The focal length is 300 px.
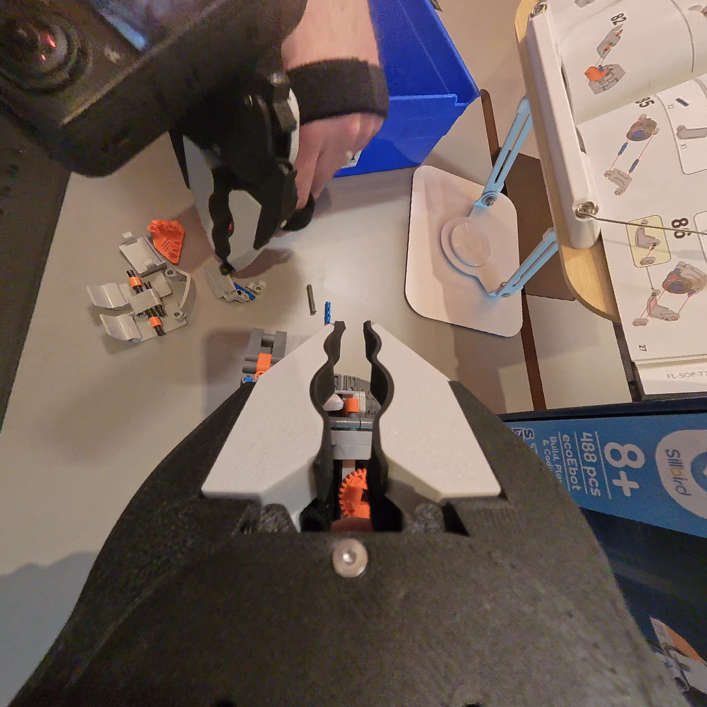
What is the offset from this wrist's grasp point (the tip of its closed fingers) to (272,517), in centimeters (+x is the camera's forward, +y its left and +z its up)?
(-9.4, 1.6, -4.7)

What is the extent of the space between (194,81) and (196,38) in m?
0.013

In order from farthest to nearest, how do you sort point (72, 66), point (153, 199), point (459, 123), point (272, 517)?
point (459, 123)
point (153, 199)
point (72, 66)
point (272, 517)

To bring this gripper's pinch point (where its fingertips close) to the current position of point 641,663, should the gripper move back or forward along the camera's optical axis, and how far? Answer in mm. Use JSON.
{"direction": "back", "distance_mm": 110}

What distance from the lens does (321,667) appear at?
0.039 m

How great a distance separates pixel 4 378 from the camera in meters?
0.219

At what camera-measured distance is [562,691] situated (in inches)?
1.47

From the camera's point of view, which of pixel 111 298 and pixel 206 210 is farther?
pixel 111 298

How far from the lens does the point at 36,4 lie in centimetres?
8.1

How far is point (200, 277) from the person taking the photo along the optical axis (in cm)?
28.5

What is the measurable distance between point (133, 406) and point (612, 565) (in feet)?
1.166

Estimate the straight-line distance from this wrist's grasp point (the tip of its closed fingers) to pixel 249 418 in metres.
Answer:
0.084

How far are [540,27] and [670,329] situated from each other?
0.825 ft

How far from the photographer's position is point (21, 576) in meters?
0.200

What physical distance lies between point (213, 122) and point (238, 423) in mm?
165

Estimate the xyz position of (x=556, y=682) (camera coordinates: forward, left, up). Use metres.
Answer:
(0.038, -0.026, -0.042)

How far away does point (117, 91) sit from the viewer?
0.303ft

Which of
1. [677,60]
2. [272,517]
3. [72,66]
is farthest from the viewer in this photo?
[677,60]

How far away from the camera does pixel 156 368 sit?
25.5cm

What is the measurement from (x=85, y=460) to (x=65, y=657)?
0.813ft

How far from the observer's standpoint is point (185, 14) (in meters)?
0.093

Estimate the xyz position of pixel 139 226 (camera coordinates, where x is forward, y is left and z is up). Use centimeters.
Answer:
(28.0, 20.2, 12.0)

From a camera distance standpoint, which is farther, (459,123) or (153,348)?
(459,123)

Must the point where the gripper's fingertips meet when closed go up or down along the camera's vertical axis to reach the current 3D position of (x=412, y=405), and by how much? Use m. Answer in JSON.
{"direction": "down", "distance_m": 0.030}

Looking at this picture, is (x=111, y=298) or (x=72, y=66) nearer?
(x=72, y=66)

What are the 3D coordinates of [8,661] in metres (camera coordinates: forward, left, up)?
(0.189, 0.219, -0.196)

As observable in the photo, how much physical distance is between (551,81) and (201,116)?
0.808 feet
